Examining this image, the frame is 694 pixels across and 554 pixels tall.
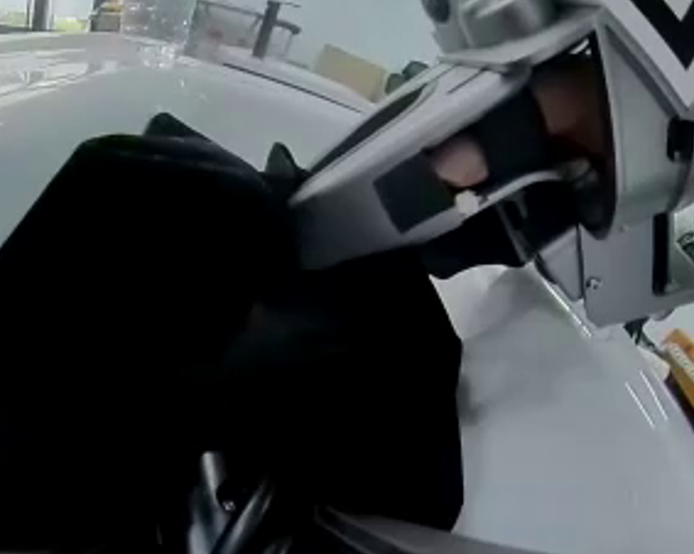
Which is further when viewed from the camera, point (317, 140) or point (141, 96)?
point (317, 140)

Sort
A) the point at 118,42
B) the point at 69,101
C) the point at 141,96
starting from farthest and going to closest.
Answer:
1. the point at 118,42
2. the point at 141,96
3. the point at 69,101

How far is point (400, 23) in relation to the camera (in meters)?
3.093

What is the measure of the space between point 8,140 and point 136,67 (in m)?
0.165

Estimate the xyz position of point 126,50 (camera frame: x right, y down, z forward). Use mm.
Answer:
(-173, -207, 264)

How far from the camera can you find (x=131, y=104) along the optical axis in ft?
0.637

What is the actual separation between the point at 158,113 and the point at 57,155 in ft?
0.353

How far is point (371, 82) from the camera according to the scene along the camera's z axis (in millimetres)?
3242

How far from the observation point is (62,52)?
0.622ft

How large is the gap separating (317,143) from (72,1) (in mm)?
4124

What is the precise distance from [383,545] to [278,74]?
96.2cm

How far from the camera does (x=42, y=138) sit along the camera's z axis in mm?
118

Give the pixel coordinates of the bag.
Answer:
[150, 341]

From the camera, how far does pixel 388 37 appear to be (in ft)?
10.322

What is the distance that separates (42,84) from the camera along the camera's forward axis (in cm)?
13.2

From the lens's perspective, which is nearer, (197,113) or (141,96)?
(141,96)

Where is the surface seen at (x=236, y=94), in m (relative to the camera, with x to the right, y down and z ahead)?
(-0.084, -0.157, 0.295)

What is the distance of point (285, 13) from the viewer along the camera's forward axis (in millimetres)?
2887
